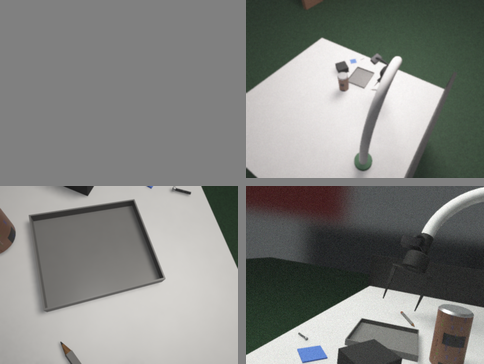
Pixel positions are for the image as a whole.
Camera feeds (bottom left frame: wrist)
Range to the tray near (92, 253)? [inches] 9.5 inches
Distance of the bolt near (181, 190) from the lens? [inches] 11.8 inches
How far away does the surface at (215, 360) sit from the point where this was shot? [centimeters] 21.6 centimeters
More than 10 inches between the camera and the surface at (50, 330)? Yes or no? no
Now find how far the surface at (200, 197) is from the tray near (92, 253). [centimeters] 22.7 centimeters
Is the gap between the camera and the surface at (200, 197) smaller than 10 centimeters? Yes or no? no
